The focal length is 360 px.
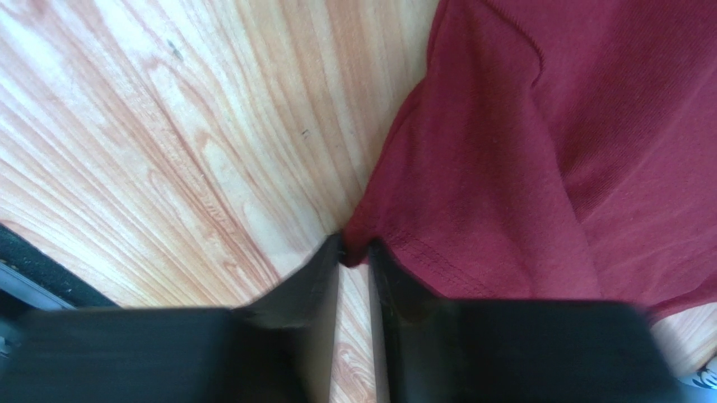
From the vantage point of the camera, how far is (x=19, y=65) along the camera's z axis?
8.8 centimetres

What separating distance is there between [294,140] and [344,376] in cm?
19.2

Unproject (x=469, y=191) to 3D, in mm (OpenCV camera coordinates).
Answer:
(44, -3, 136)

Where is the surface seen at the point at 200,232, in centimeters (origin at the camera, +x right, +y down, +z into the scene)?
(-5.7, 1.2, 13.5)

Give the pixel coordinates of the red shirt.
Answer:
(546,168)

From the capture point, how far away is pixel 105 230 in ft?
0.414

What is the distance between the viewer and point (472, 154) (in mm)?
125

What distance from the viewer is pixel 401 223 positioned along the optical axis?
144 millimetres

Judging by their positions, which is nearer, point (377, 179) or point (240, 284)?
point (377, 179)

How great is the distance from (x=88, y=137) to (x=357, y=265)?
4.15 inches

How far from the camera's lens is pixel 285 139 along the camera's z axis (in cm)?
11.4

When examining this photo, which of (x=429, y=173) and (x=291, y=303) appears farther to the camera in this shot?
(x=429, y=173)

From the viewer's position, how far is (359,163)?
0.126 metres

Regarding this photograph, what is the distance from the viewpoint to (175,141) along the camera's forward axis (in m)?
0.108

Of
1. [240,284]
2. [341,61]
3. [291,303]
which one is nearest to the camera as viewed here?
[291,303]

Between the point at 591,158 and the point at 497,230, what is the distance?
0.043 m

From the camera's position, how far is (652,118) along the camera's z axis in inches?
4.55

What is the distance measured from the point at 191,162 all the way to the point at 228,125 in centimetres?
1.8
